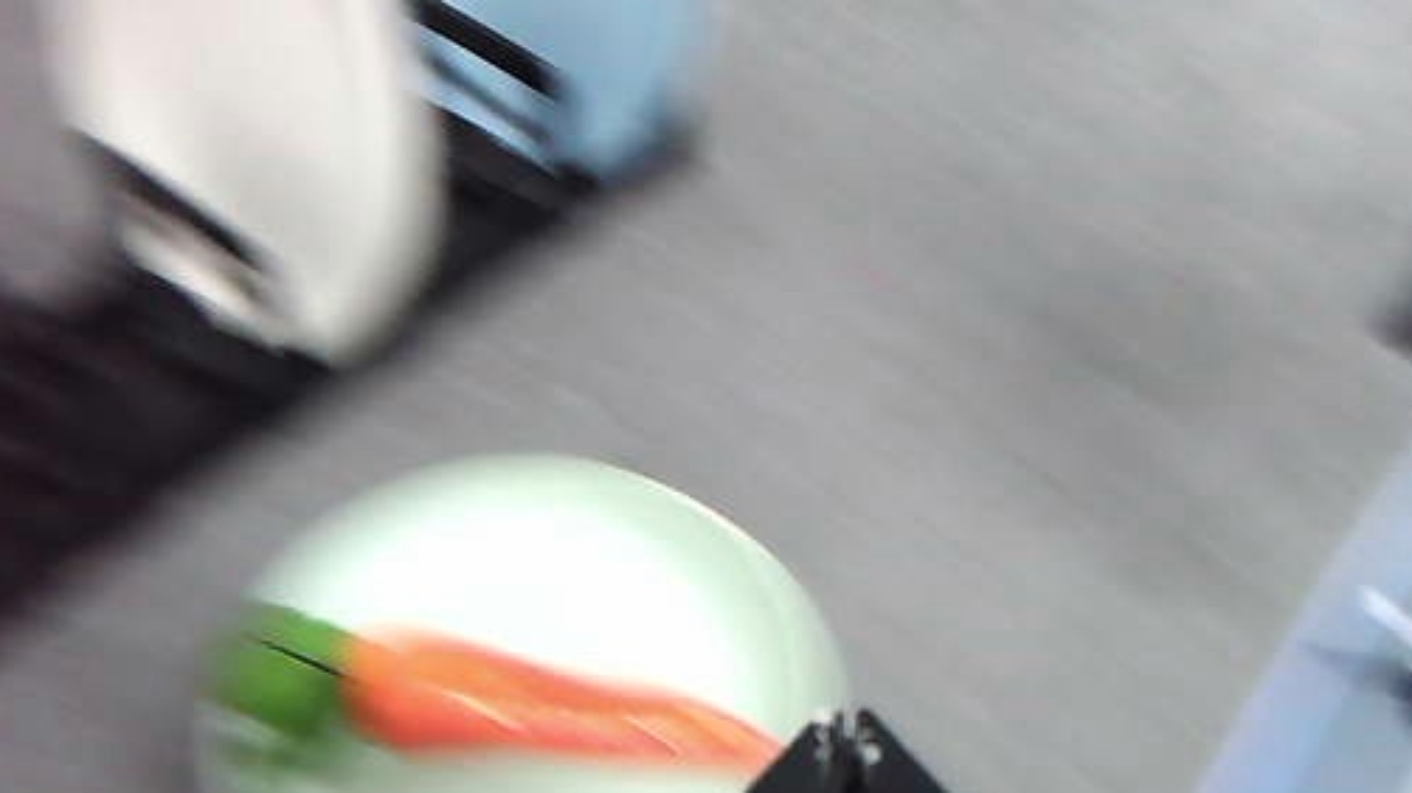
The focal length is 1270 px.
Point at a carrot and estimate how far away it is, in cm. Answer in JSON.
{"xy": [420, 690], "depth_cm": 42.2}
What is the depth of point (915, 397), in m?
0.562
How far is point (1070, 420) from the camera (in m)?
0.559
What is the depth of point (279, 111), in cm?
51.6
